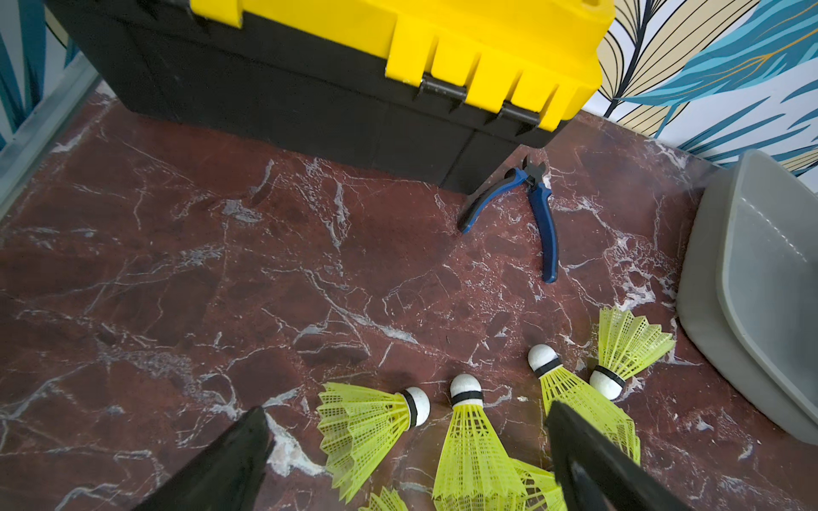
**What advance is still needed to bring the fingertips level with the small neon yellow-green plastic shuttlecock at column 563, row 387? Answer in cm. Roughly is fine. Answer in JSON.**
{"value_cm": 11}

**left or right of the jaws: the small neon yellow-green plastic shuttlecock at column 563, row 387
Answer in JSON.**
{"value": "right"}

